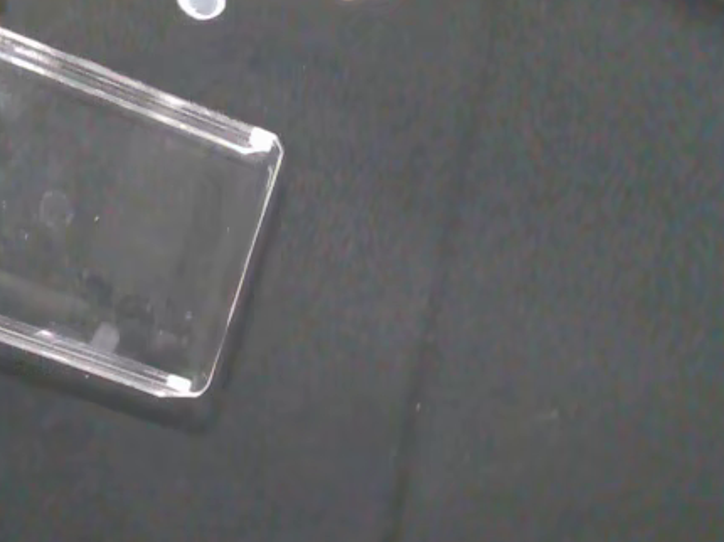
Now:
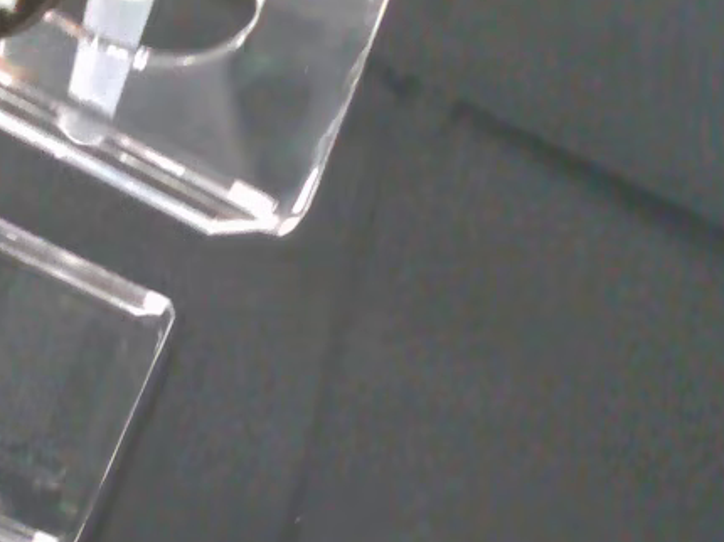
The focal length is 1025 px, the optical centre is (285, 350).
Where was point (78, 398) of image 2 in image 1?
[193, 242]
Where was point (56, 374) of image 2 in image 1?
[169, 220]
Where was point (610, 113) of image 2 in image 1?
out of view
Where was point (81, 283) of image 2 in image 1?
[184, 125]
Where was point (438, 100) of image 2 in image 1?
out of view
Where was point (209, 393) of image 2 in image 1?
[325, 229]
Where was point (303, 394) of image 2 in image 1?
[423, 224]
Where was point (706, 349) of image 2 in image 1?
out of view
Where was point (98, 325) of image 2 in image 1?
[206, 167]
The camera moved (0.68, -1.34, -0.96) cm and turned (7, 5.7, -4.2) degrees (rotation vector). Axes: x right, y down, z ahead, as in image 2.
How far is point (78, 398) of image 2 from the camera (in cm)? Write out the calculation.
Match in image 1: (193, 242)
Lens distortion: small
With the camera's turn undone = (193, 242) rotated by (-7, -5.7, 4.2) degrees = (93, 357)
Disparity in y = 357 − 398 = -41 px
Pixels from centre = 357 − 350 = 7 px
Depth = (focal length × move down − pixels from centre × move ahead) ÷ disparity = (1025 × (-1.34) − 7 × (-0.96)) ÷ (-41) = (-1373.5 − (-6.72)) ÷ (-41) = -1366.78 ÷ (-41) = 33.3 cm
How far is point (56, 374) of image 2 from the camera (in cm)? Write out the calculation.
Match in image 1: (169, 220)
Lens distortion: small
With the camera's turn undone = (169, 220) rotated by (-7, -5.7, 4.2) degrees = (71, 333)
Disparity in y = 333 − 374 = -41 px
Pixels from centre = 333 − 350 = -17 px
Depth = (focal length × move down − pixels from centre × move ahead) ÷ disparity = (1025 × (-1.34) − (-17) × (-0.96)) ÷ (-41) = (-1373.5 − 16.32) ÷ (-41) = -1389.82 ÷ (-41) = 33.9 cm
